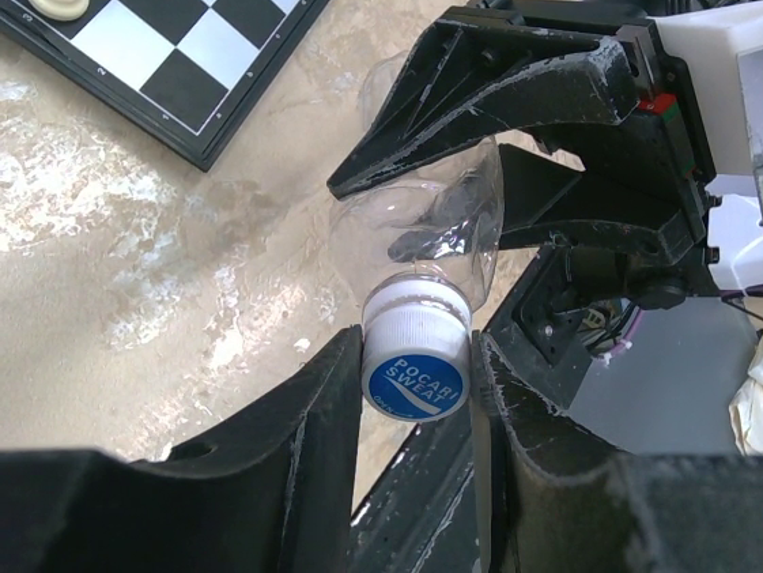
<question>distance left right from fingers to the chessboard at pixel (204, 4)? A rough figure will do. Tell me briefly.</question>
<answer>Should be 13 centimetres to the left.</answer>
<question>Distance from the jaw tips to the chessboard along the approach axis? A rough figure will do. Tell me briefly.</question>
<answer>Estimated 23 centimetres.</answer>
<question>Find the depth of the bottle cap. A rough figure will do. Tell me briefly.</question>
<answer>Somewhere near 14 centimetres.</answer>
